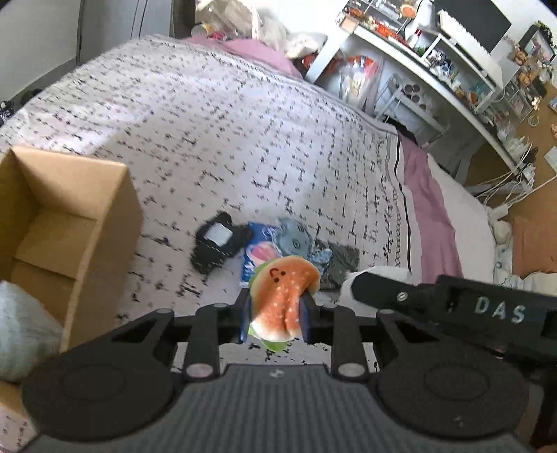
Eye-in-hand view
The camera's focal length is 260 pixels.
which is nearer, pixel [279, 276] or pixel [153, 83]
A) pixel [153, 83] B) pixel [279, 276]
B
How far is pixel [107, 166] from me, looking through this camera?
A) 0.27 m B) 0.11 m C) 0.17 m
C
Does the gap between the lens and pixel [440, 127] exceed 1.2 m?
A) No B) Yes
A
